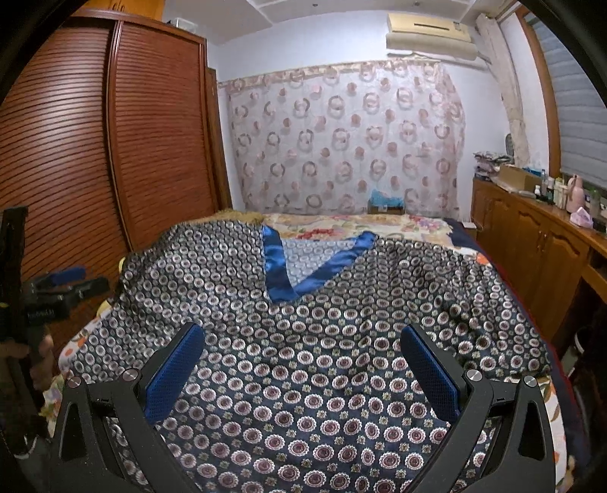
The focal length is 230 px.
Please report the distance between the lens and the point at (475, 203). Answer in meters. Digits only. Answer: 1.64
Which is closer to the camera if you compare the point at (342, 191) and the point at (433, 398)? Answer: point at (433, 398)
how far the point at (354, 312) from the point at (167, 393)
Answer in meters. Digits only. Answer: 0.22
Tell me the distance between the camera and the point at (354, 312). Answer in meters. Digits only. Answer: 0.26
